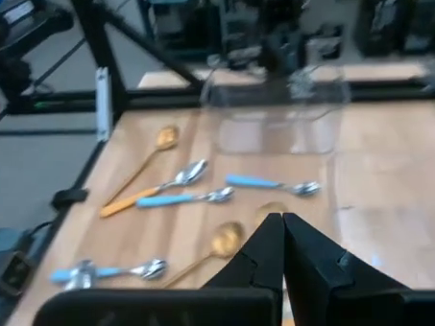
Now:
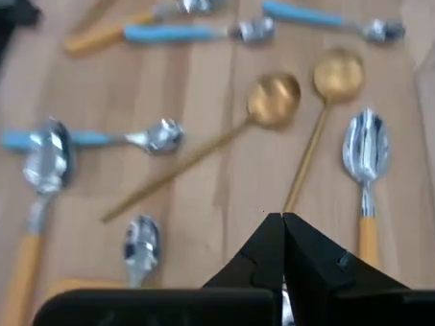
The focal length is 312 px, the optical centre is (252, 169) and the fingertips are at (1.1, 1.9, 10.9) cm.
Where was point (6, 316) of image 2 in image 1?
out of view
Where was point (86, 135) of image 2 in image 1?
[105, 269]
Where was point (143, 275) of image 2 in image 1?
out of view
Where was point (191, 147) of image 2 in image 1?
[172, 274]
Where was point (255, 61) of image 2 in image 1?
[219, 215]
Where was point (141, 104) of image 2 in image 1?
[143, 246]
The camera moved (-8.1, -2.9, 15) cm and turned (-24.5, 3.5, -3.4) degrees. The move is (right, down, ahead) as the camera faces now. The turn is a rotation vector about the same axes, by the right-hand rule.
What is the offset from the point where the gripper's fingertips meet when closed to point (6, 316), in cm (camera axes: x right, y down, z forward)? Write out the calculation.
Match in image 1: out of view, so can't triangulate
Depth by eye ≈ 21.8 cm
Right of the camera ≈ -17.5 cm
Down from the camera ≈ 10.5 cm
From the fingertips = (right, down, depth) − fingertips = (-17.5, 10.5, 21.8) − (1.1, 1.9, 10.9) = (-18.6, 8.6, 10.9) cm
If I closed now, would that point be between the fingertips? no
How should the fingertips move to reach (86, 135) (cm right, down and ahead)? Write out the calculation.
Match in image 1: (105, 269)
Lens distortion: small, but there's too little parallax to triangulate reliably
Depth by eye ≈ 27.4 cm
Right of the camera = (x − centre x) × depth ÷ focal length = (86 − 252) × 27.4 ÷ 312 = -14.6 cm
Down from the camera = (y − centre y) × depth ÷ focal length = (135 − 169) × 27.4 ÷ 312 = -3.0 cm
From the fingertips = (right, down, depth) − fingertips = (-14.6, -3.0, 27.4) − (1.1, 1.9, 10.9) = (-15.7, -4.9, 16.5) cm
If I closed now, would that point be between the fingertips? no
